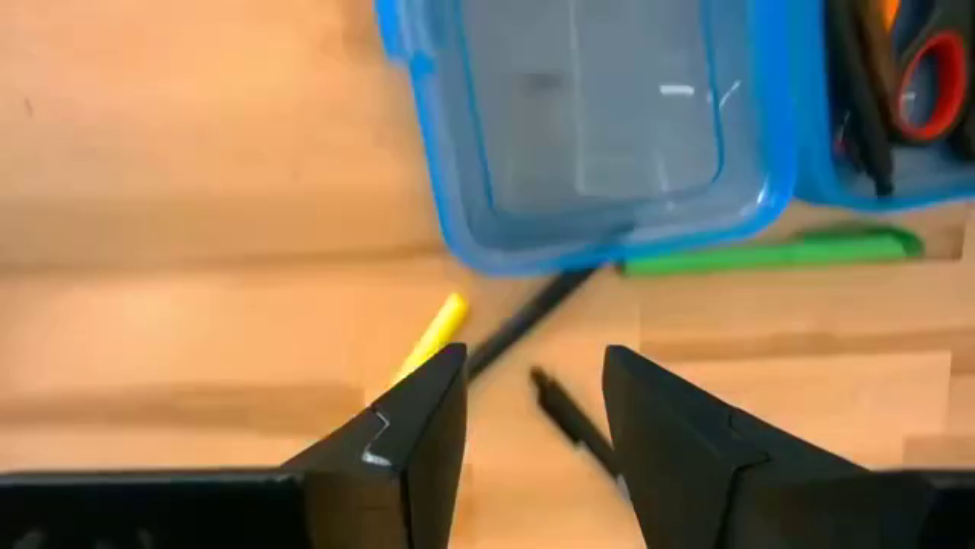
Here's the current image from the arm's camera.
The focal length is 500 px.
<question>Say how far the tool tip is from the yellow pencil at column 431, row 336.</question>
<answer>About 135 mm.</answer>
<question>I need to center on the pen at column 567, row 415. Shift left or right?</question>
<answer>Going by the photo, right.</answer>
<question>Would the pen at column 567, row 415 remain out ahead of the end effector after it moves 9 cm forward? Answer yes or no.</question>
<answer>Yes</answer>
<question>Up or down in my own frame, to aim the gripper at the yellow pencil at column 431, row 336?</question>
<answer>It's down in the gripper's frame.</answer>
